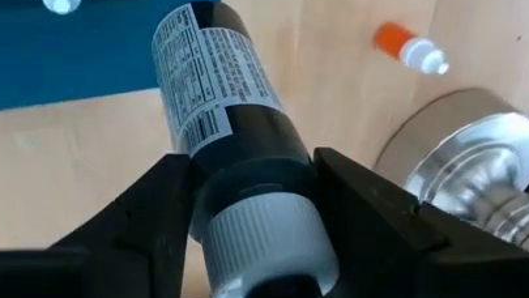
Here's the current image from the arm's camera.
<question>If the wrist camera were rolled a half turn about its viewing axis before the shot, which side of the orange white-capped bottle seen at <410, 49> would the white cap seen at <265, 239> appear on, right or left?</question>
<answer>right</answer>
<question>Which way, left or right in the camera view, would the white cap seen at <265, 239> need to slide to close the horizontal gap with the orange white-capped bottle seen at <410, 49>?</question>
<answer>right</answer>
